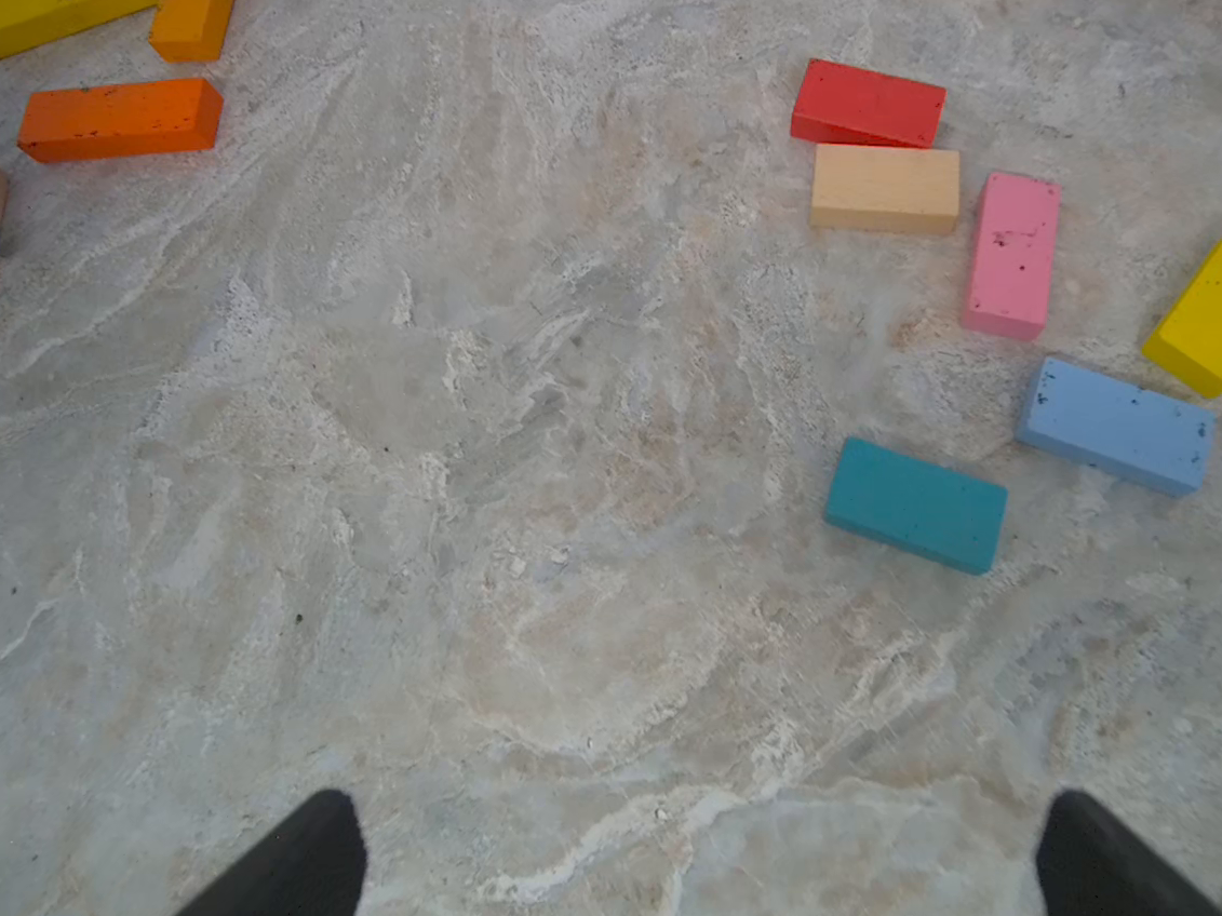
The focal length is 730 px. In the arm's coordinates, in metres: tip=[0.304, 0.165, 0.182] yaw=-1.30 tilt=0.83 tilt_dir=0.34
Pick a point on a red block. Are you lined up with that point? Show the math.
Red block: at (857, 105)
Where the gripper would land, going straight down: (746, 760)
Error right in the image ≈ 0.051 m
Error up in the image ≈ 0.245 m
Image right, in the arm's axes = (cos(yaw), sin(yaw)) = (cos(-1.30), sin(-1.30)) = (0.267, -0.964)
Image up, in the arm's axes = (-sin(yaw), cos(yaw)) = (0.964, 0.267)
Move = error right × image right + error up × image up = 0.051 × (0.267, -0.964) + 0.245 × (0.964, 0.267) = (0.250, 0.016) m
New position = tip + move = (0.304, 0.165) + (0.250, 0.016) = (0.554, 0.181) m
Length of the move = √(0.250² + 0.016²) = 0.251 m
Lined up (within 0.02 m)? 0.251 ≥ 0.02, so no
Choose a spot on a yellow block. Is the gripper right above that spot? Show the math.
Yellow block: at (1210, 334)
Where the gripper would land, going straight down: (746, 760)
Error right in the image ≈ 0.177 m
Error up in the image ≈ 0.139 m
Image right, in the arm's axes = (cos(yaw), sin(yaw)) = (cos(-1.30), sin(-1.30)) = (0.267, -0.964)
Image up, in the arm's axes = (-sin(yaw), cos(yaw)) = (0.964, 0.267)
Move = error right × image right + error up × image up = 0.177 × (0.267, -0.964) + 0.139 × (0.964, 0.267) = (0.181, -0.134) m
New position = tip + move = (0.304, 0.165) + (0.181, -0.134) = (0.485, 0.031) m
Length of the move = √(0.181² + (-0.134)²) = 0.225 m
Lined up (within 0.02 m)? 0.225 ≥ 0.02, so no
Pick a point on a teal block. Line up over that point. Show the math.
Teal block: at (900, 501)
Where the gripper would land, going straight down: (746, 760)
Error right in the image ≈ 0.057 m
Error up in the image ≈ 0.081 m
Image right, in the arm's axes = (cos(yaw), sin(yaw)) = (cos(-1.30), sin(-1.30)) = (0.267, -0.964)
Image up, in the arm's axes = (-sin(yaw), cos(yaw)) = (0.964, 0.267)
Move = error right × image right + error up × image up = 0.057 × (0.267, -0.964) + 0.081 × (0.964, 0.267) = (0.093, -0.033) m
New position = tip + move = (0.304, 0.165) + (0.093, -0.033) = (0.397, 0.132) m
Length of the move = √(0.093² + (-0.033)²) = 0.099 m
Lined up already (within 0.02 m)? 0.099 ≥ 0.02, so no
